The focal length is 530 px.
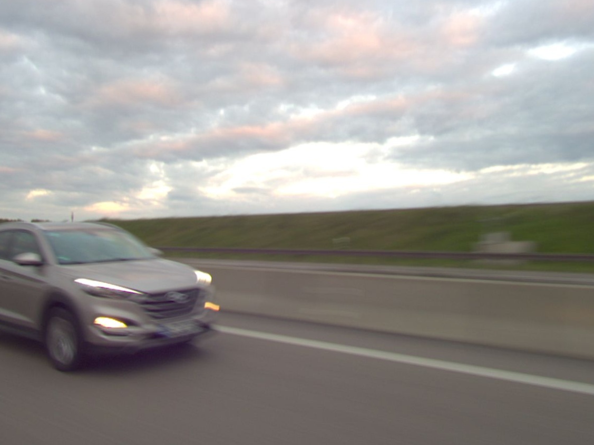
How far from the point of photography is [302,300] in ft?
28.2

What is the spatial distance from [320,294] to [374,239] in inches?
1011

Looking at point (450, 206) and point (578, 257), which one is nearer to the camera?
point (578, 257)

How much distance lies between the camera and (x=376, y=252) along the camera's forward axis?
1281 inches

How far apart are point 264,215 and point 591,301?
3777 centimetres

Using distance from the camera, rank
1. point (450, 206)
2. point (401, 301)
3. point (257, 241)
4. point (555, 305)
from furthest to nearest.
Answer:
point (257, 241) > point (450, 206) > point (401, 301) > point (555, 305)

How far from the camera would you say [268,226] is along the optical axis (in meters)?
40.9

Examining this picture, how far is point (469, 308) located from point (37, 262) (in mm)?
6768

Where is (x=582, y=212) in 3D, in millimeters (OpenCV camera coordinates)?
(14711, -498, 28724)

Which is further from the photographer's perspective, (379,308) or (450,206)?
(450,206)

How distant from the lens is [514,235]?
29.0 m

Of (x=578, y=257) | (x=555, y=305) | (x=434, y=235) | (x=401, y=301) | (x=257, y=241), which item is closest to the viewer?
(x=555, y=305)

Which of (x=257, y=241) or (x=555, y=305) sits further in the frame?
(x=257, y=241)

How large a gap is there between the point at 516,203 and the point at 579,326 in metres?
27.2

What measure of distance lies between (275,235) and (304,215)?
7.81 m

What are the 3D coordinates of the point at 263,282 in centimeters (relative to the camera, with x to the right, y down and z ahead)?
(-60, 102, 917)

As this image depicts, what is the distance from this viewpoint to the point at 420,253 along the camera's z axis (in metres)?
30.6

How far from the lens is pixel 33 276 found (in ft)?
26.5

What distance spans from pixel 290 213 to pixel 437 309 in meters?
34.6

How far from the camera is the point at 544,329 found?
6498mm

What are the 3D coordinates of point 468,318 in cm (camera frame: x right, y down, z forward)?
(221, 122, 704)

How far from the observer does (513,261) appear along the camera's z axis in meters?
28.3

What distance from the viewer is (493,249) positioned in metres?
28.8
